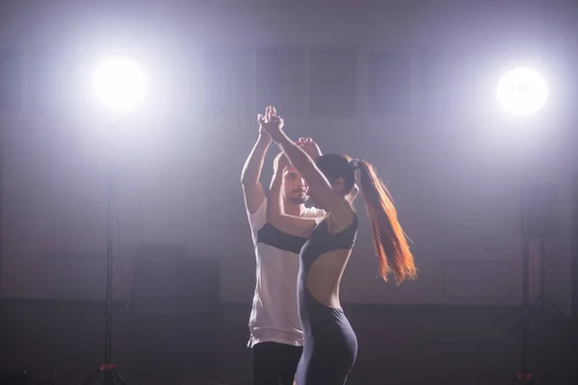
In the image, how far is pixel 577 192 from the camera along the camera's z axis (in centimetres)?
660

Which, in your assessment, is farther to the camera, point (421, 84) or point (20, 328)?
point (421, 84)

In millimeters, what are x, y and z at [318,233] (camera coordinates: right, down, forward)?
(106, 147, 2123)

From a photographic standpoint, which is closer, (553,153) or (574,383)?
(574,383)

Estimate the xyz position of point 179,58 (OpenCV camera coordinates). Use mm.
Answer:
(-1315, -1616, 7094)

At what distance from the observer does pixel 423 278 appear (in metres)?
7.09

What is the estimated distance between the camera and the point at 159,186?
7195mm

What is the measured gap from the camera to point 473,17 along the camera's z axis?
23.1 feet

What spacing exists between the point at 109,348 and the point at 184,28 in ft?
14.8

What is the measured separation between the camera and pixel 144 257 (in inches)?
264

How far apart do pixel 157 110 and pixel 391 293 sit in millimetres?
3575

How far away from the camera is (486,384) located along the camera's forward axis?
415cm

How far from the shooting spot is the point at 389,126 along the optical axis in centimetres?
716

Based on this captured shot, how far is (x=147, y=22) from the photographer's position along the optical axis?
7098 mm

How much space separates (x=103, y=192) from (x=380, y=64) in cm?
373

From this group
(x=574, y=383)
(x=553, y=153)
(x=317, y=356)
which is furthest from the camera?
(x=553, y=153)

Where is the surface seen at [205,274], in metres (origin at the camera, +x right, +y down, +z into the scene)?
(-0.97, 0.96, 6.85)

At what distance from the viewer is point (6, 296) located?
7.25 meters

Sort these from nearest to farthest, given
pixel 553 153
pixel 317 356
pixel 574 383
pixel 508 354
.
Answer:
pixel 317 356, pixel 574 383, pixel 508 354, pixel 553 153

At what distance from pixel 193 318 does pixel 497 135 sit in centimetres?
414

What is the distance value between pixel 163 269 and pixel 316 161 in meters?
4.78

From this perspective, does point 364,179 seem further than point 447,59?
No

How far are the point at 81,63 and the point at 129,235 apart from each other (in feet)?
7.11
